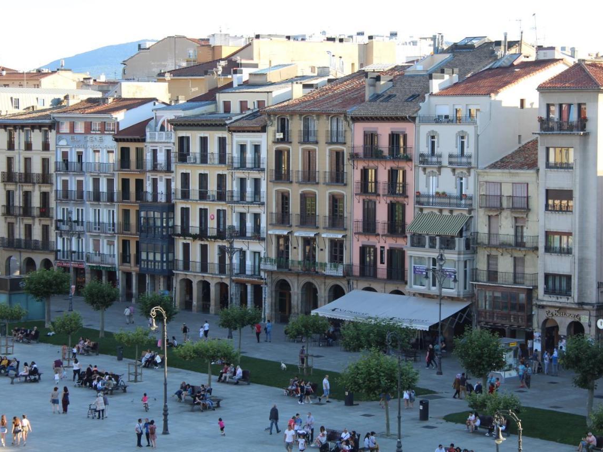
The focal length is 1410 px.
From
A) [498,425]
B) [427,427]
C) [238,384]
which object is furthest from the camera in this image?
[238,384]

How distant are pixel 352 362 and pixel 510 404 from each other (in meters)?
9.07

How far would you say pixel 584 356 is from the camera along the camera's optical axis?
6747cm

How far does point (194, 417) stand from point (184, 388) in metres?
3.68

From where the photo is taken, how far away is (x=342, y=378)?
6924cm

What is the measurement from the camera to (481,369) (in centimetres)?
7181

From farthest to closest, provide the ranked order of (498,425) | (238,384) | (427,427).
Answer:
(238,384) > (427,427) > (498,425)

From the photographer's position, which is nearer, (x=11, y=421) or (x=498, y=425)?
(x=498, y=425)

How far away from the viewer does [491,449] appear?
62.4 meters

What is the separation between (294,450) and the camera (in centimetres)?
6363

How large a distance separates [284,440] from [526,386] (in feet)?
62.1

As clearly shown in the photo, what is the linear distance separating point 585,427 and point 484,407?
5191 millimetres

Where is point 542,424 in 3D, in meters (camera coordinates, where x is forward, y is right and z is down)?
(67.36, 11.56, 9.53)

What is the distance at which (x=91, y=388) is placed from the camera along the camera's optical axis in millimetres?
78646

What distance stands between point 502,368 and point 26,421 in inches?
959

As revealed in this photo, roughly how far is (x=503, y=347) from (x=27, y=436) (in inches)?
983

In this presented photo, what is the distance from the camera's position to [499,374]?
79.5 m

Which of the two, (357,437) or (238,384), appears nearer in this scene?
(357,437)

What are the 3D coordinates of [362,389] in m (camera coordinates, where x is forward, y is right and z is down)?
(67.23, 2.91, 7.80)

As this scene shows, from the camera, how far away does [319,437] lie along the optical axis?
6318 cm

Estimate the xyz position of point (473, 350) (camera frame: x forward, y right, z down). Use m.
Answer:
(71.50, 8.73, 6.33)

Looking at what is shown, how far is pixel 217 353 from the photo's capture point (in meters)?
76.7
